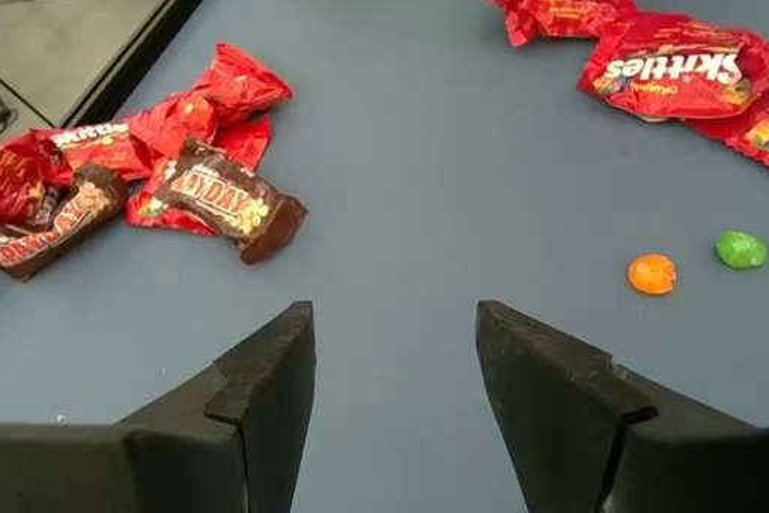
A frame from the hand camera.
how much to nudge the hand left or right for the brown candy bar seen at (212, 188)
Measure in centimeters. My estimate is 8.2 cm to the left.
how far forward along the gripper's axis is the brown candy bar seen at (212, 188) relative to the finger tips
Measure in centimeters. Approximately 15.0 cm.
